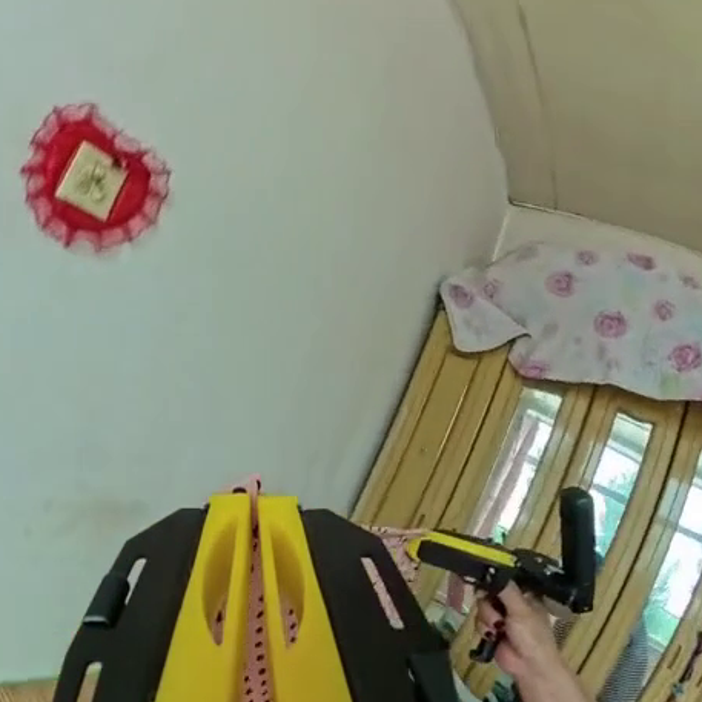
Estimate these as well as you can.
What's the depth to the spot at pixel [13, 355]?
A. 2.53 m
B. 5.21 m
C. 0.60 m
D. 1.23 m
C. 0.60 m
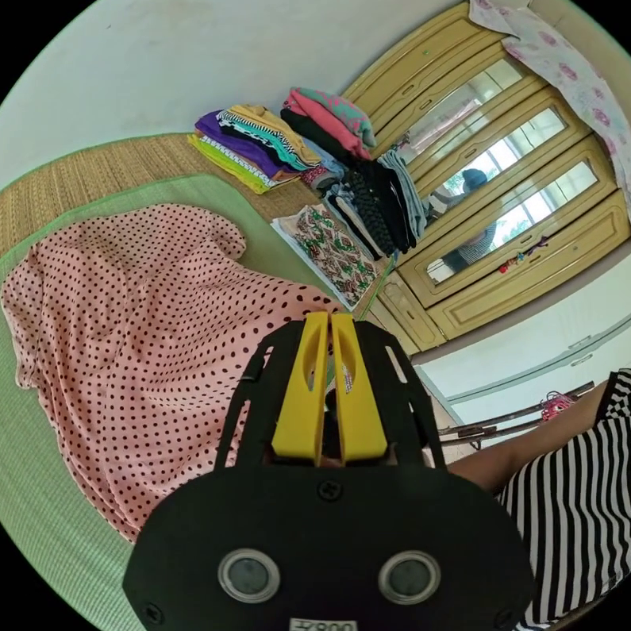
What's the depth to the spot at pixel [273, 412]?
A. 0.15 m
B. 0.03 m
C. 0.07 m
C. 0.07 m
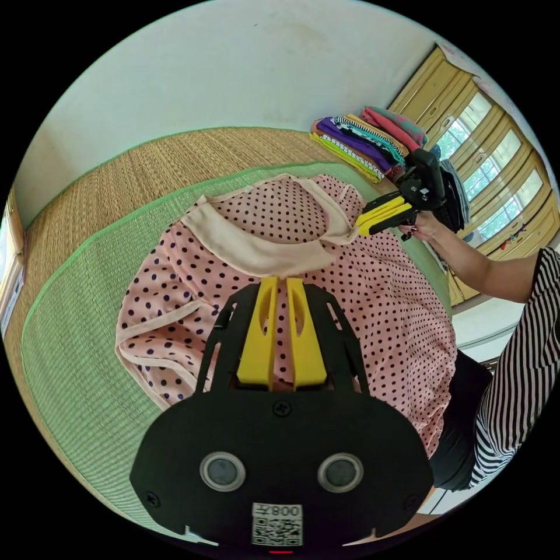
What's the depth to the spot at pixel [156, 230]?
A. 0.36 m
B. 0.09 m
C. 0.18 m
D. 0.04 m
C. 0.18 m
